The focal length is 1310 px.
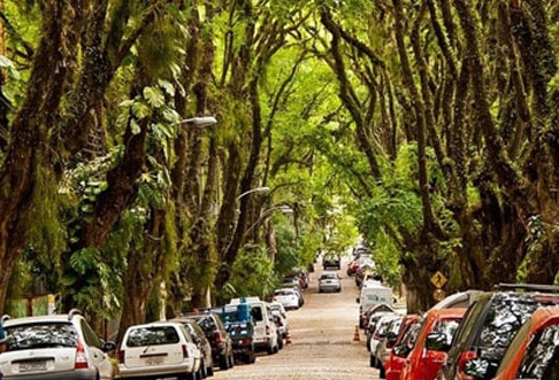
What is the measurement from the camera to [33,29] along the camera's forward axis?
2886 centimetres

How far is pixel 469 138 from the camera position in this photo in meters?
28.6

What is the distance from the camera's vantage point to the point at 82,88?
20721 mm

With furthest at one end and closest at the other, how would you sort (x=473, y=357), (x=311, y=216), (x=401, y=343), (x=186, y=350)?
(x=311, y=216)
(x=186, y=350)
(x=401, y=343)
(x=473, y=357)

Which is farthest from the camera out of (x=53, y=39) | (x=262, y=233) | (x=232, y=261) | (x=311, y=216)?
(x=262, y=233)

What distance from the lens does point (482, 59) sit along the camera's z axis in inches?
880

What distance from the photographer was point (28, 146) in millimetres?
18559

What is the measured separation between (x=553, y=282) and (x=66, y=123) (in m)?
8.38

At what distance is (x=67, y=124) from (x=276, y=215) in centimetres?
5747

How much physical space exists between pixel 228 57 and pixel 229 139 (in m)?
3.17

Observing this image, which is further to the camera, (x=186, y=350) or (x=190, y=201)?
(x=190, y=201)

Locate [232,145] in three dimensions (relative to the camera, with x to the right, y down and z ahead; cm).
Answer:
(-155, -149, 4368)

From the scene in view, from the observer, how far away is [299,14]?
39241mm

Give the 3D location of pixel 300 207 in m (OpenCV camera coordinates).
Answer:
(1.03, 0.84, 63.82)

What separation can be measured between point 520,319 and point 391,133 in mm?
27075

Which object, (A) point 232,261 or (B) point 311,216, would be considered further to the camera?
(B) point 311,216

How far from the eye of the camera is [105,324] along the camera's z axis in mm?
39148

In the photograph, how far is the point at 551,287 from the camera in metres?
12.6

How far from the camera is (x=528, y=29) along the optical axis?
17.4m

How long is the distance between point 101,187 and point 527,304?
42.2 feet

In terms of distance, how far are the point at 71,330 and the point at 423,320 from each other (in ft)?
17.3

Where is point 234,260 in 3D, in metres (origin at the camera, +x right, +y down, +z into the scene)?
(-1.63, 2.52, 47.18)

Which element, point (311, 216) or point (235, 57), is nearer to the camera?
point (235, 57)
